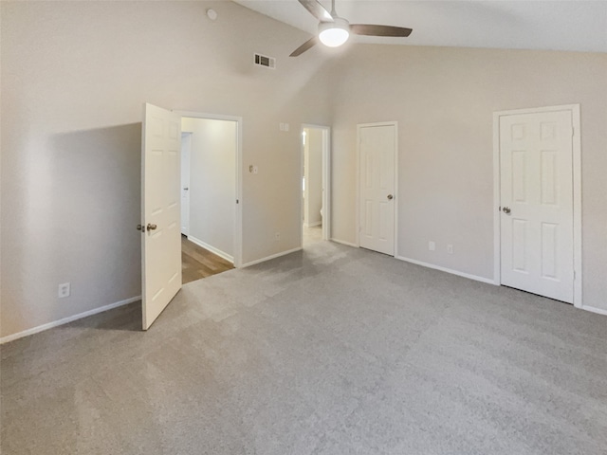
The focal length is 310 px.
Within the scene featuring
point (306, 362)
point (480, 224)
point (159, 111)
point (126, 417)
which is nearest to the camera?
point (126, 417)

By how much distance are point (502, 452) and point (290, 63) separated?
4.88 m

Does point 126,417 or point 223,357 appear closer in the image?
point 126,417

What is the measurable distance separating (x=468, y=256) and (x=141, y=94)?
4284mm

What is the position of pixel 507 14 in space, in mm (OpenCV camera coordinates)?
(1586, -1652, 2375)

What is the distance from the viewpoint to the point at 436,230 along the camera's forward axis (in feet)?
14.2

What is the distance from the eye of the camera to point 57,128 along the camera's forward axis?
2.67 metres

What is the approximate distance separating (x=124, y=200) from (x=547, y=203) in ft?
14.6

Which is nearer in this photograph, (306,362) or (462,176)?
(306,362)

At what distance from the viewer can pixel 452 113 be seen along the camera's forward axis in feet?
13.0

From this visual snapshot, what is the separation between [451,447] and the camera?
5.16 feet

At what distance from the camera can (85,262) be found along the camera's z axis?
2963mm

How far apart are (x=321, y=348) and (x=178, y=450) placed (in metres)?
1.20

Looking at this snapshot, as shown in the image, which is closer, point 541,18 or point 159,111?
point 541,18

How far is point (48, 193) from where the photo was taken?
2682 millimetres

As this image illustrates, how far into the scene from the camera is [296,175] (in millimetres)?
4980

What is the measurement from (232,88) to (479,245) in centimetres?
375

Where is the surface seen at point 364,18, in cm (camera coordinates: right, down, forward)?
(68, -232, 340)

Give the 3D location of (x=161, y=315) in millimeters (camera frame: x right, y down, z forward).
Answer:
(-1383, 856, 2986)

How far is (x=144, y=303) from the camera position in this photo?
8.76 feet

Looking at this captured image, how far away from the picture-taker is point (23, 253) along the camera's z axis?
2.58m

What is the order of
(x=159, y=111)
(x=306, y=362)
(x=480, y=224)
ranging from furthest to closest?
(x=480, y=224), (x=159, y=111), (x=306, y=362)

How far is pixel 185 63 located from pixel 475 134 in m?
3.55
